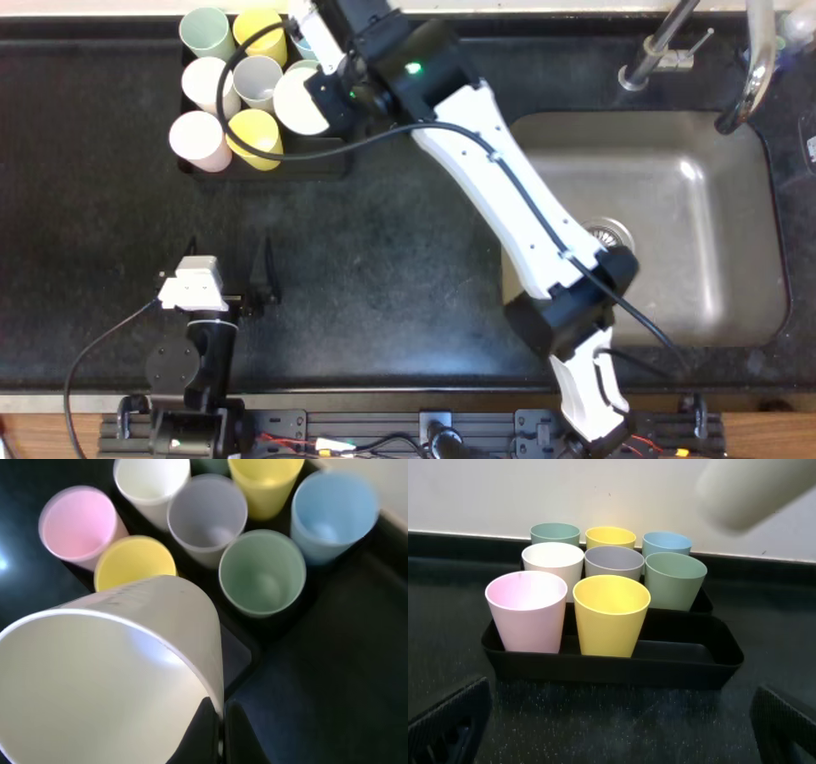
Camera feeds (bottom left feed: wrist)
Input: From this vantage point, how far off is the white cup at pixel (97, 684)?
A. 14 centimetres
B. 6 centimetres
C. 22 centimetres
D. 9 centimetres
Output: A. 14 centimetres
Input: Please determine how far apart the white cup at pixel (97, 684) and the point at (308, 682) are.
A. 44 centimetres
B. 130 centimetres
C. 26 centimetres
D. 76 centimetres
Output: C. 26 centimetres
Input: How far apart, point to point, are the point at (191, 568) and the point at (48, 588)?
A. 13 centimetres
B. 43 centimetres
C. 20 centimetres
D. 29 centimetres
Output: C. 20 centimetres
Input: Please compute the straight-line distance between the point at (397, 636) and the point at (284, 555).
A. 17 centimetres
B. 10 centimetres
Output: A. 17 centimetres
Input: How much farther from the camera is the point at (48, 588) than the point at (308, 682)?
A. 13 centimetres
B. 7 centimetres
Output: B. 7 centimetres
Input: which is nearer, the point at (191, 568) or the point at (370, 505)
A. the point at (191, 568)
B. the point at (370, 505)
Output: B. the point at (370, 505)
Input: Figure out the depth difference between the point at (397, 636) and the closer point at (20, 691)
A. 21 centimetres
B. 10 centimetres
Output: A. 21 centimetres
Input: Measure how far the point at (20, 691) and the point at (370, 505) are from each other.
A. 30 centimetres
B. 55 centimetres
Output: A. 30 centimetres
